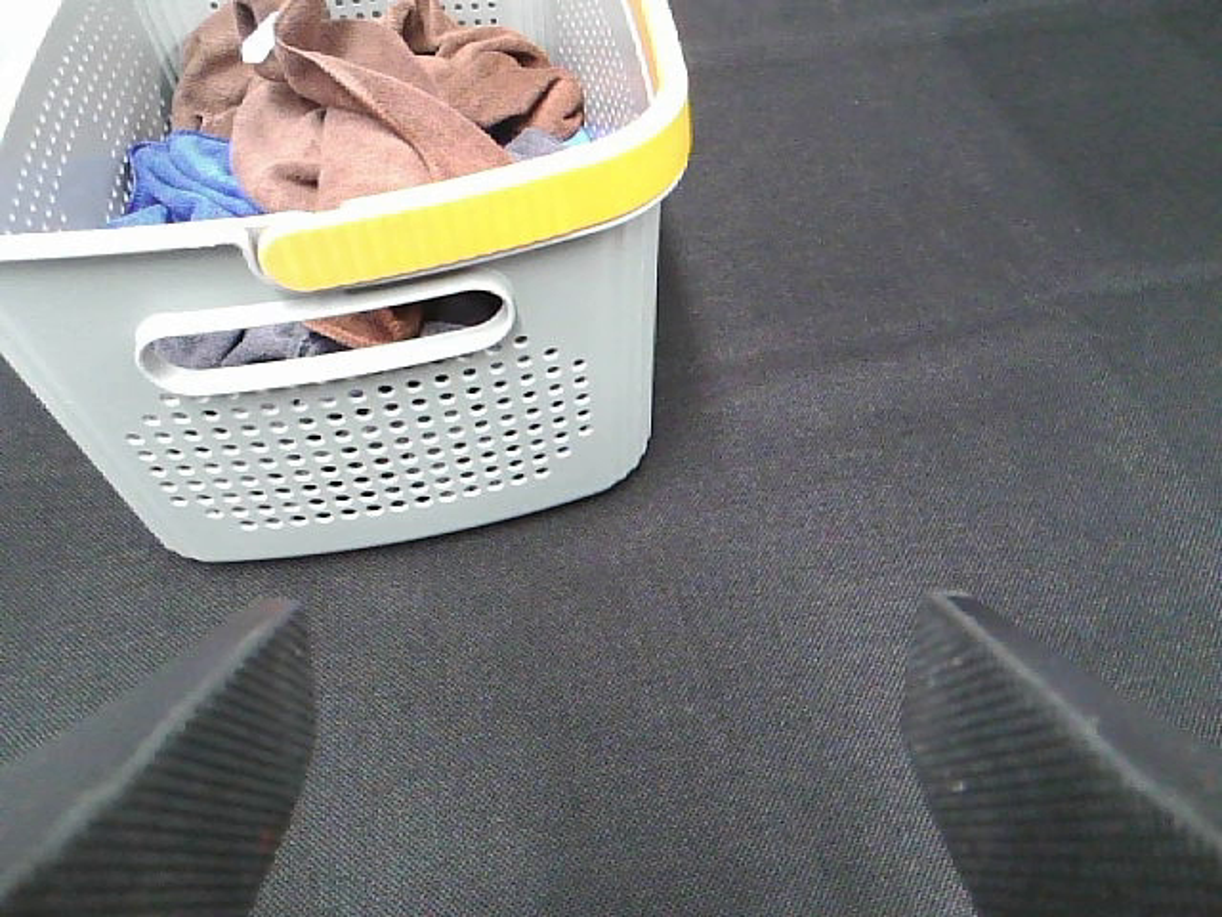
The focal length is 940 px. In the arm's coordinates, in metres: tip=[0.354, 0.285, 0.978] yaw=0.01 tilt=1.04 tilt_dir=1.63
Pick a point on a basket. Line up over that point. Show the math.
Basket: pixel (382, 440)
Where the gripper would land: below the picture
Gap right in the picture ~ -0.093 m
Gap up in the picture ~ 0.162 m
Picture right, in the arm's axes = (cos(yaw), sin(yaw)) = (cos(0.01), sin(0.01)) = (1.000, 0.010)
Picture up, in the arm's axes = (-sin(yaw), cos(yaw)) = (-0.010, 1.000)
Move = gap right * picture right + gap up * picture up = -0.093 * (1.000, 0.010) + 0.162 * (-0.010, 1.000) = (-0.095, 0.161) m
Goal = tip + move = (0.354, 0.285) + (-0.095, 0.161) = (0.259, 0.446) m
Length of the move = sqrt((-0.095)**2 + 0.161**2) = 0.187 m
Lined up already (within 0.02 m)? 0.187 >= 0.02, so no
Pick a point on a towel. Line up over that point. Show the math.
Towel: pixel (363, 115)
Where the gripper would land: below the picture
Gap right in the picture ~ -0.115 m
Gap up in the picture ~ 0.315 m
Picture right, in the arm's axes = (cos(yaw), sin(yaw)) = (cos(0.01), sin(0.01)) = (1.000, 0.010)
Picture up, in the arm's axes = (-sin(yaw), cos(yaw)) = (-0.010, 1.000)
Move = gap right * picture right + gap up * picture up = -0.115 * (1.000, 0.010) + 0.315 * (-0.010, 1.000) = (-0.118, 0.314) m
Goal = tip + move = (0.354, 0.285) + (-0.118, 0.314) = (0.236, 0.599) m
Length of the move = sqrt((-0.118)**2 + 0.314**2) = 0.335 m
Lined up already (within 0.02 m)? 0.335 >= 0.02, so no
